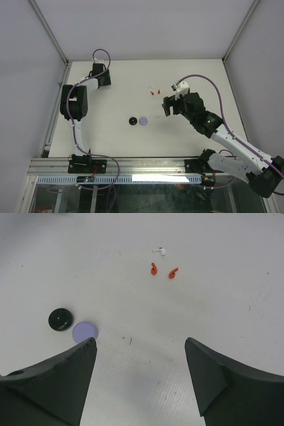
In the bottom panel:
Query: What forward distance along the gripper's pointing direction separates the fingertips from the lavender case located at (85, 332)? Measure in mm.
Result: About 119 millimetres, forward only.
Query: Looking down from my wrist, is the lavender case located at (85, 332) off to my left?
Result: Yes.
